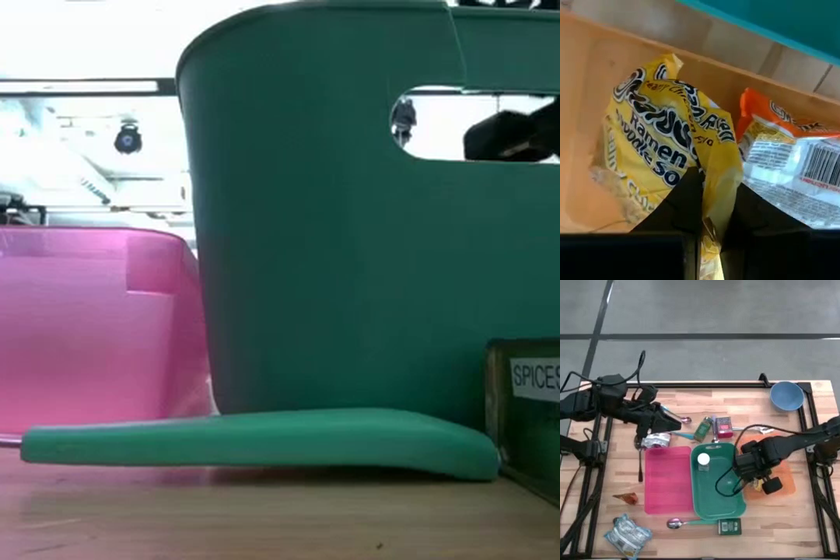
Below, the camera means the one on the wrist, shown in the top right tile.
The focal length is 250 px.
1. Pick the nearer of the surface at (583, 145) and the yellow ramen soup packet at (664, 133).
yellow ramen soup packet at (664, 133)
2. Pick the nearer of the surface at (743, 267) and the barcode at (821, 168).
surface at (743, 267)
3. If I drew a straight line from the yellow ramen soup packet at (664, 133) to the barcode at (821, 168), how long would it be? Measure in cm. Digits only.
10.7
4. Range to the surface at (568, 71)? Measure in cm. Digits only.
17.4
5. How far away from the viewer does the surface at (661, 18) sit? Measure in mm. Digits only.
164
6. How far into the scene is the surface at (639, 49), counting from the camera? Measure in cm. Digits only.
17.1
